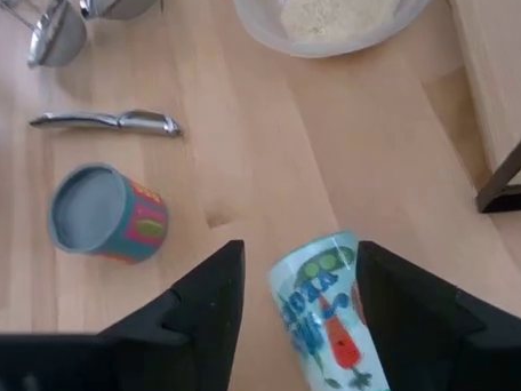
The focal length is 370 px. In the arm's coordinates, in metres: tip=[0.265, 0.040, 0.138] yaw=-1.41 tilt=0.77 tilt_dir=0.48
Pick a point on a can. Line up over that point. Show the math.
Can: at (320, 309)
Going straight down, the gripper lands at: (343, 288)
Error right in the picture ≈ -0.013 m
Error up in the picture ≈ -0.010 m
Picture right, in the arm's axes = (cos(yaw), sin(yaw)) = (cos(-1.41), sin(-1.41)) = (0.160, -0.987)
Picture up, in the arm's axes = (-sin(yaw), cos(yaw)) = (0.987, 0.160)
Move = error right × picture right + error up × picture up = -0.013 × (0.160, -0.987) + (-0.010) × (0.987, 0.160) = (-0.012, 0.011) m
Goal = tip + move = (0.265, 0.040) + (-0.012, 0.011) = (0.253, 0.051) m
Length of the move = √((-0.012)² + 0.011²) = 0.016 m
Lined up before the move (within 0.02 m)? 0.016 < 0.02, so yes
